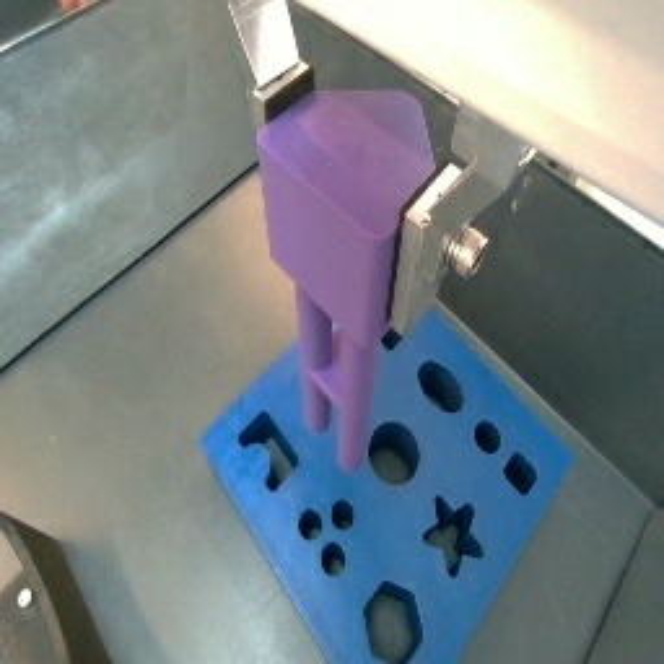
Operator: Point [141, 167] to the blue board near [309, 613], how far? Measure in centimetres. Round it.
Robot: roughly 43 centimetres
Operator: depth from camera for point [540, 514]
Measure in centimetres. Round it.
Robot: I'd estimate 32 centimetres.
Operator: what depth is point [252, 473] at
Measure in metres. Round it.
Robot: 0.34 metres from the camera.
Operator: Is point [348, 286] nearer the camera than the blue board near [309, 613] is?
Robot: Yes
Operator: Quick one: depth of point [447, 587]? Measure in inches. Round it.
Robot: Maybe 12 inches.
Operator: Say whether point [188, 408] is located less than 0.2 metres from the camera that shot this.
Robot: No
